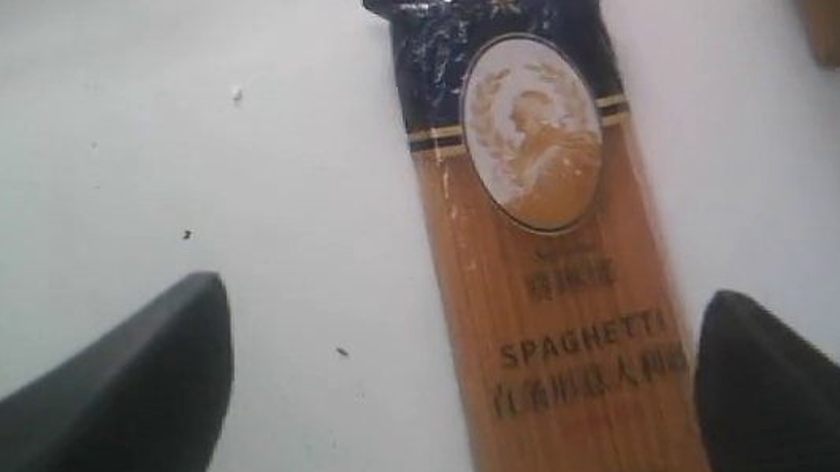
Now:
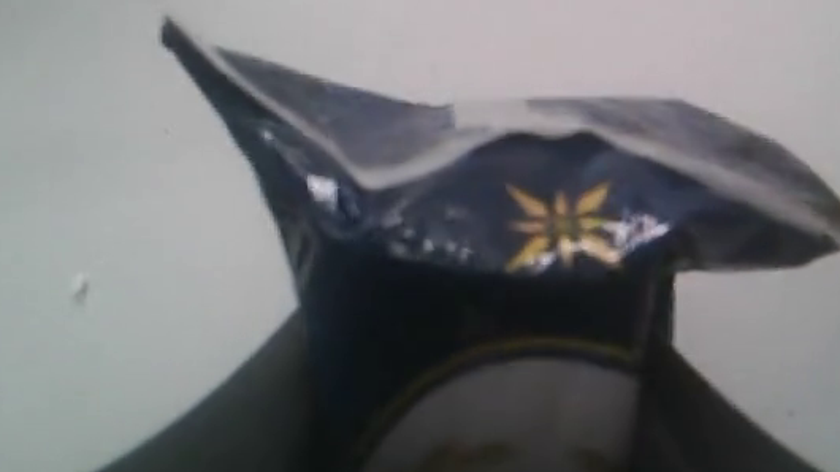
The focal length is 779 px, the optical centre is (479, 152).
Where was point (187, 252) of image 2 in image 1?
[311, 66]
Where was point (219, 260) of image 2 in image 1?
[333, 69]
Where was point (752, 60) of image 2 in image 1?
out of view
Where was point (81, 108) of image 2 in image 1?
out of view
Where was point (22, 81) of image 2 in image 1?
out of view
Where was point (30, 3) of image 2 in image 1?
out of view
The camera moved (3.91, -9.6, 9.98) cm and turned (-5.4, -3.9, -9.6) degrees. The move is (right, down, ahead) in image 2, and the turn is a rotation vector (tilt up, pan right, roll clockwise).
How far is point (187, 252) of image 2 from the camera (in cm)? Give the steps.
Same point in image 1: (311, 66)
Lens distortion: small
Without the rotation = (311, 66) rotated by (5.4, 3.9, 9.6) degrees = (386, -30)
Parallax in y = -30 − 252 = -282 px
Pixels from centre = -30 − 152 = -182 px
Depth = (focal length × move down − pixels from centre × move ahead) / parallax = (779 × (-9.6) − (-182) × 9.98) / (-282) = (-7478.4 − (-1816.36)) / (-282) = -5662.04 / (-282) = 20.1 cm
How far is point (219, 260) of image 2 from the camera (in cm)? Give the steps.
Same point in image 1: (333, 69)
Lens distortion: small
Without the rotation = (333, 69) rotated by (5.4, 3.9, 9.6) degrees = (407, -24)
Parallax in y = -24 − 260 = -284 px
Pixels from centre = -24 − 152 = -176 px
Depth = (focal length × move down − pixels from centre × move ahead) / parallax = (779 × (-9.6) − (-176) × 9.98) / (-284) = (-7478.4 − (-1756.48)) / (-284) = -5721.92 / (-284) = 20.1 cm
